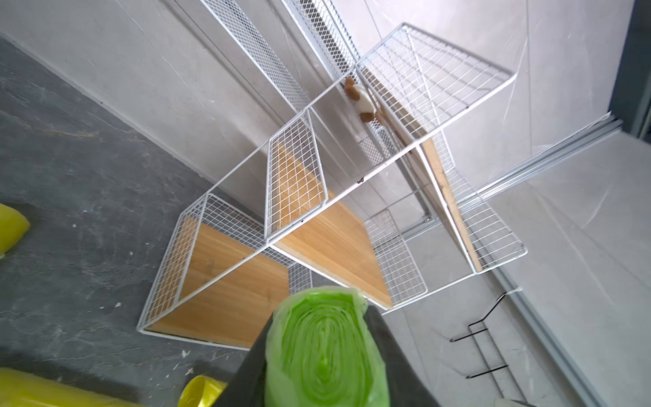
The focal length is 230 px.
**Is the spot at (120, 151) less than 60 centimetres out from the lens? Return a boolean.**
True

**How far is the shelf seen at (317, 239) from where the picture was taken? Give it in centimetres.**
Roughly 30.9 centimetres.

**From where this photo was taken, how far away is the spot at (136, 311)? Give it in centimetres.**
Roughly 31.3 centimetres.

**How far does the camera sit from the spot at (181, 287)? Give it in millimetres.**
Roughly 295 millimetres.

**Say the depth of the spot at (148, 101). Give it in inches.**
Roughly 17.8 inches.

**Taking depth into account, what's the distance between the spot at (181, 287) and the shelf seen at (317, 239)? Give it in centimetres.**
Roughly 18.6 centimetres.

